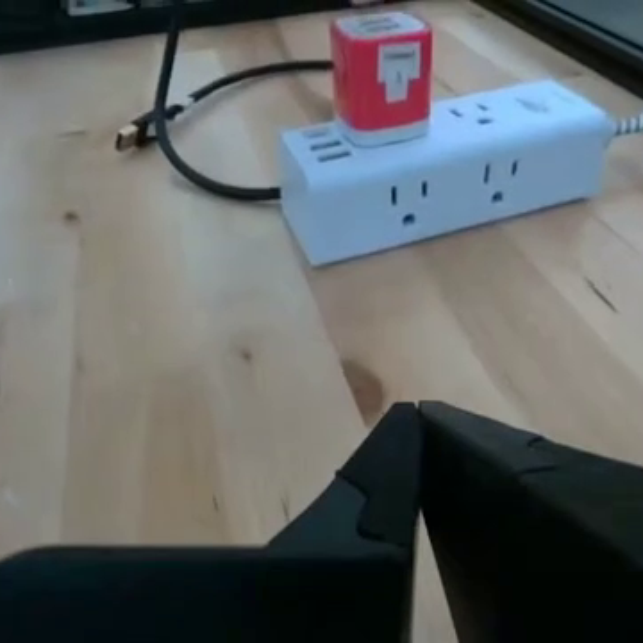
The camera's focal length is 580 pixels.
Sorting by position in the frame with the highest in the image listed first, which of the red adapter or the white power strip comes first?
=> The red adapter
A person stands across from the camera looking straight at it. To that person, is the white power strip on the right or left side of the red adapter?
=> Left
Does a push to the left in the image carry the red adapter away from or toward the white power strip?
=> Away from
